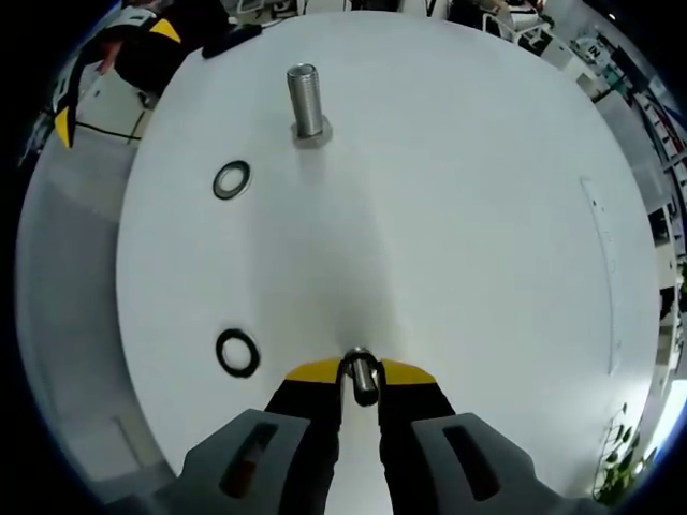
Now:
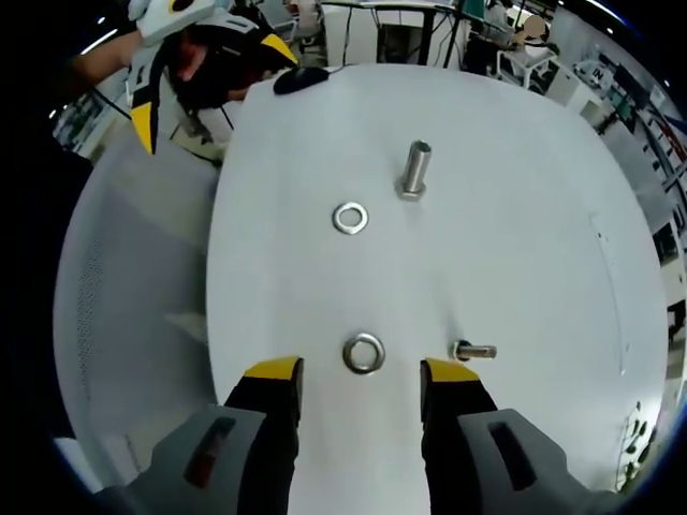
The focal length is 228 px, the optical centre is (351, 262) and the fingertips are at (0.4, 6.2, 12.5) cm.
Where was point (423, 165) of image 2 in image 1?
[313, 96]
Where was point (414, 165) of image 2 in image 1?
[301, 97]
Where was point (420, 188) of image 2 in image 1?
[320, 129]
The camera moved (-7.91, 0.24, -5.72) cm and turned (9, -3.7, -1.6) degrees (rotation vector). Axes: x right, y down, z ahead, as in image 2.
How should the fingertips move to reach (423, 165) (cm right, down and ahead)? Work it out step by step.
Same point in image 1: (313, 96)
Lens distortion: too large to triangulate
Estimated depth ≈ 18.4 cm
Right of the camera ≈ 6.5 cm
Down from the camera ≈ -8.7 cm
Offset = (right, down, depth) − fingertips = (6.5, -8.7, 18.4) − (0.4, 6.2, 12.5) = (6.1, -14.9, 5.9) cm
If I closed now, would that point be between the fingertips? no
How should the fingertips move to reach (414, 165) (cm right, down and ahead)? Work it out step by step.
Same point in image 1: (301, 97)
Lens distortion: too large to triangulate
Estimated depth ≈ 18.6 cm
Right of the camera ≈ 5.7 cm
Down from the camera ≈ -8.7 cm
Offset = (right, down, depth) − fingertips = (5.7, -8.7, 18.6) − (0.4, 6.2, 12.5) = (5.3, -14.9, 6.1) cm
If I closed now, would that point be between the fingertips? no
